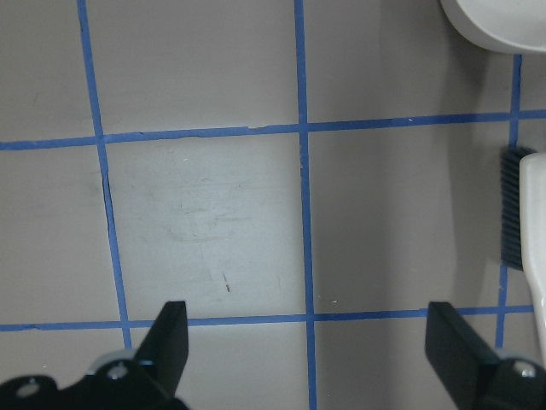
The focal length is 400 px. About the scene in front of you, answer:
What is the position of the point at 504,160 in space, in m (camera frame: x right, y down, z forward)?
(0.261, -0.052, 0.463)

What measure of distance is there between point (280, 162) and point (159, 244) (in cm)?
18.1

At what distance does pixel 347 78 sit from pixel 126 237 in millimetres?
325

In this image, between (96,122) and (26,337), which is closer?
(96,122)

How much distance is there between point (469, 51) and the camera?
1.450 ft

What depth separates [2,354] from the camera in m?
0.530

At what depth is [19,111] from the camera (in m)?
0.465

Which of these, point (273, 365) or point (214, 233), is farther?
point (273, 365)

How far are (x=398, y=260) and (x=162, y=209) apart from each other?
0.295 metres

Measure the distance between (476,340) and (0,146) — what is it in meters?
0.541

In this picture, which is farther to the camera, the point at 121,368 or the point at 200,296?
the point at 200,296

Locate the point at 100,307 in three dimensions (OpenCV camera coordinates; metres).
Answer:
(-0.231, 0.133, 0.513)

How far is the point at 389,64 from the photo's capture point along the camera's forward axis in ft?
1.465

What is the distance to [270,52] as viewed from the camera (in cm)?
44.7

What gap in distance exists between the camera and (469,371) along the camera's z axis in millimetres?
111

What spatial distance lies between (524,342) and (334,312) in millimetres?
245

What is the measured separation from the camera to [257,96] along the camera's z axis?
0.456 meters

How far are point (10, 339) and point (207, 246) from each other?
29.7 centimetres

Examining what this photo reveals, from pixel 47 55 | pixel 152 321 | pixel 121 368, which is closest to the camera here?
pixel 121 368

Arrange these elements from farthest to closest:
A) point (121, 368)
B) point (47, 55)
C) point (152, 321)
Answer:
1. point (152, 321)
2. point (47, 55)
3. point (121, 368)

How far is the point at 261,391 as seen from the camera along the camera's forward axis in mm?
530

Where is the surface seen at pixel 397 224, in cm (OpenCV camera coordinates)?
(14.2, 2.4, 48.1)

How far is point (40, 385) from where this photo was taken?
9.4 centimetres
